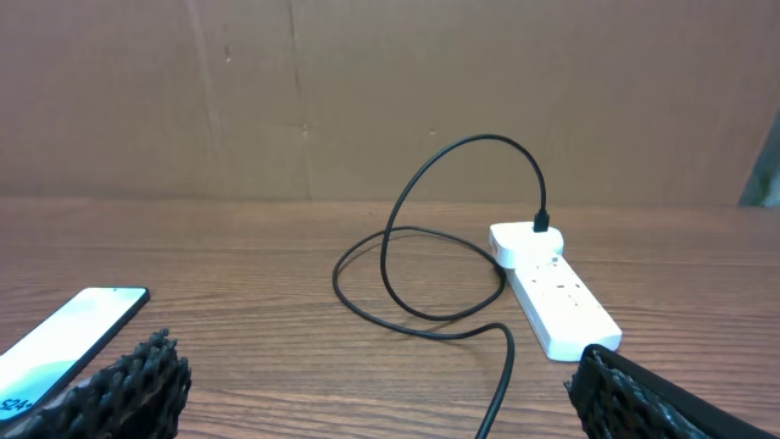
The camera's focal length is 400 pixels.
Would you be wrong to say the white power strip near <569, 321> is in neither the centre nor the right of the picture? Yes
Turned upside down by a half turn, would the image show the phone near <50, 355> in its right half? Yes
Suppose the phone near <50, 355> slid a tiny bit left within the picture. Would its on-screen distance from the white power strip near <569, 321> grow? Yes
